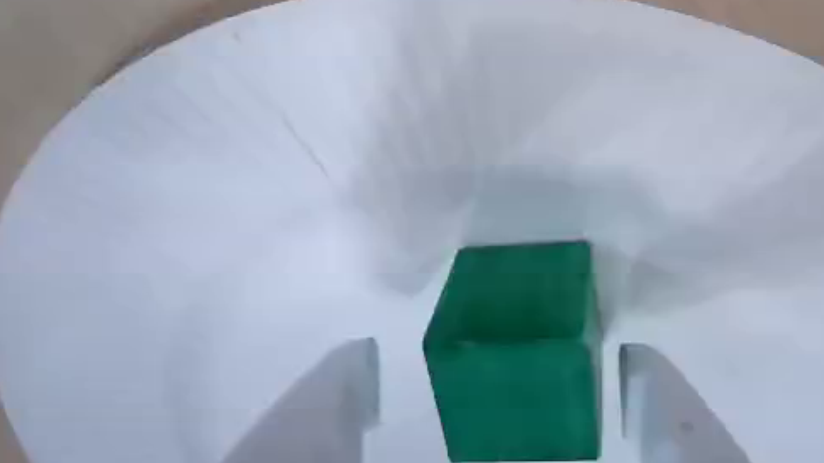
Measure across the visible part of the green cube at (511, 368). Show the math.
True span ~ 3.0 cm
Edges: (509, 244), (514, 461)
Span in pixels = sqrt((514 - 509)**2 + (461 - 244)**2) = 217 px
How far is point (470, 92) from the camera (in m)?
0.079
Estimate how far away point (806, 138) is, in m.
0.076
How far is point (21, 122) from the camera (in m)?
0.096
